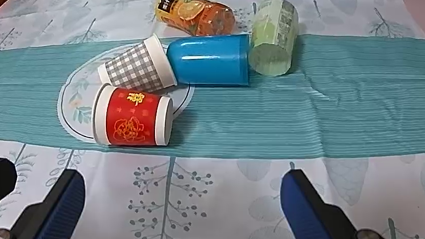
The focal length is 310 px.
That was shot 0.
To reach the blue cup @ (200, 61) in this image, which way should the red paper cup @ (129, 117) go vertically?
up
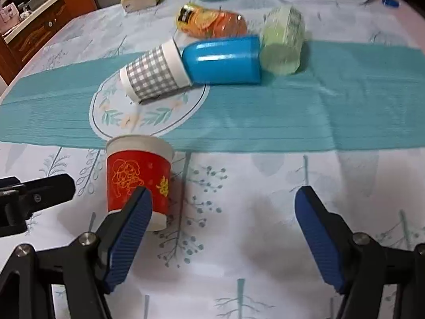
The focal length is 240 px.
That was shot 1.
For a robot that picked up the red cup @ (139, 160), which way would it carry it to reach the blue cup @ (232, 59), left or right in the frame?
right
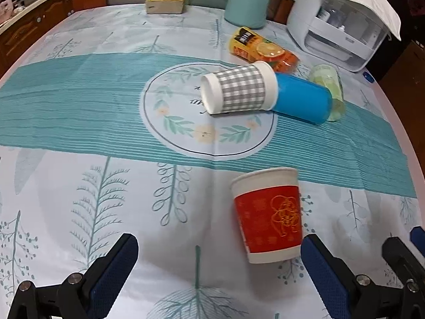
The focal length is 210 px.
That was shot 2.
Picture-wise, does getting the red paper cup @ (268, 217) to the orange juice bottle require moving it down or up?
up
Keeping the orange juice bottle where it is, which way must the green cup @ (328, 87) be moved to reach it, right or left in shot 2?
left
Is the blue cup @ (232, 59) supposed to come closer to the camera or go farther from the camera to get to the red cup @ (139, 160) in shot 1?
closer
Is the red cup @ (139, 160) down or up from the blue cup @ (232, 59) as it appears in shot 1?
down
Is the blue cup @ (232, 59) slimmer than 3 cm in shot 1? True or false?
false
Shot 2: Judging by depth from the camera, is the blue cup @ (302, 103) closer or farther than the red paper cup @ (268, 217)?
farther
